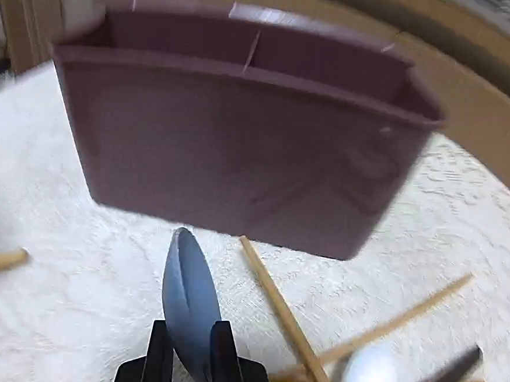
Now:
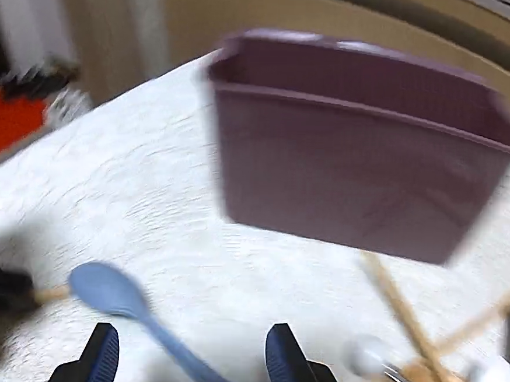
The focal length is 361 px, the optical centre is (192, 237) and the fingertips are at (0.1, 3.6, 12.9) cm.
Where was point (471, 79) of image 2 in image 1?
[380, 50]
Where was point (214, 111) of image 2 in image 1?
[63, 81]
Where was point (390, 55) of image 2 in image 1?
[285, 23]
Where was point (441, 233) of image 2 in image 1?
[343, 222]
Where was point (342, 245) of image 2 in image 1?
[219, 233]
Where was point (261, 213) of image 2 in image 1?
[122, 193]
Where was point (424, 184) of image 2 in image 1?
[322, 164]
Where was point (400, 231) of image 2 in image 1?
[293, 220]
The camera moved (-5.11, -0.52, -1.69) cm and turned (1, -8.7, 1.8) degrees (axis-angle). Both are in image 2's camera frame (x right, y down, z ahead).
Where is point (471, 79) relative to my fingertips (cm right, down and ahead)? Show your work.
Match in image 1: (380, 50)
Lens distortion: too large to triangulate
Depth ≈ 16.0 cm
Right of the camera ≈ 17.6 cm
Down from the camera ≈ -10.0 cm
From the fingertips = (right, down, depth) - fingertips = (17.6, -10.0, 16.0) - (0.1, 3.6, 12.9) = (17.5, -13.6, 3.1) cm
Would closing now pinch that exact spot? no
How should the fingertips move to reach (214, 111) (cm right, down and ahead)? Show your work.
Match in image 1: (63, 81)
Lens distortion: too large to triangulate
Depth ≈ 17.1 cm
Right of the camera ≈ 1.1 cm
Down from the camera ≈ -6.2 cm
From the fingertips = (right, down, depth) - fingertips = (1.1, -6.2, 17.1) - (0.1, 3.6, 12.9) = (1.0, -9.8, 4.2) cm
Would closing now pinch that exact spot? no
